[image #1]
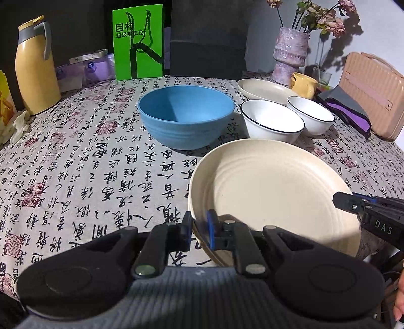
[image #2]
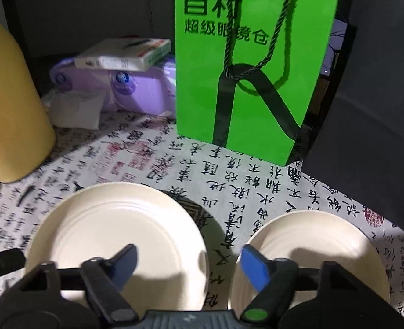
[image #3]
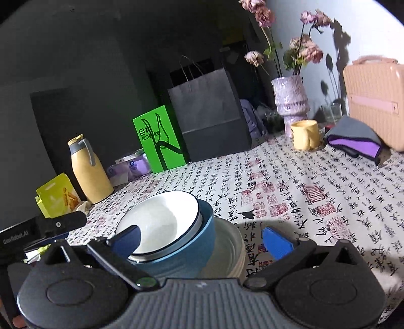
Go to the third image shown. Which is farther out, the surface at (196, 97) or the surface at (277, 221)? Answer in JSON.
{"value": "surface at (196, 97)"}

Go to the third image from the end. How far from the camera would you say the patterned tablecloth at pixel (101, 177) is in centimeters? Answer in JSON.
{"value_cm": 25.1}

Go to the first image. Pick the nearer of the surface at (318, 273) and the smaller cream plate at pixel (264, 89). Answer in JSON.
{"value": "surface at (318, 273)"}

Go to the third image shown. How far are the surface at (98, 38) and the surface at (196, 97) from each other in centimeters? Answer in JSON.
{"value_cm": 325.0}

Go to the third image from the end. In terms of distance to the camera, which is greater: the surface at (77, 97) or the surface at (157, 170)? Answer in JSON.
{"value": "surface at (77, 97)"}

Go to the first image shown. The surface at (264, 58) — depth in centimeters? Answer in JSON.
{"value_cm": 142.7}

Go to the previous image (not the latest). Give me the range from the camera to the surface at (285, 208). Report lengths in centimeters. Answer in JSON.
{"value_cm": 27.2}

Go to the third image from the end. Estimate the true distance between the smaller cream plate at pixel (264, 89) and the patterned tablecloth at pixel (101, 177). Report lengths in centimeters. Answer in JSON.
{"value_cm": 55.4}

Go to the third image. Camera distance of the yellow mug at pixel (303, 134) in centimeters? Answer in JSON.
{"value_cm": 48.7}

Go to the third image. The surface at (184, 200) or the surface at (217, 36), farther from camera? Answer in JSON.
{"value": "surface at (217, 36)"}

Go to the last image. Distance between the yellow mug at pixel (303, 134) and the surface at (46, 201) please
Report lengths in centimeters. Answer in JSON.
{"value_cm": 96.6}

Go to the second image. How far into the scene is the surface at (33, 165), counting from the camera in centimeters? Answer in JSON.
{"value_cm": 29.1}

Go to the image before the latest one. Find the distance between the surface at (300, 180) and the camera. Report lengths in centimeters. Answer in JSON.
{"value_cm": 30.7}

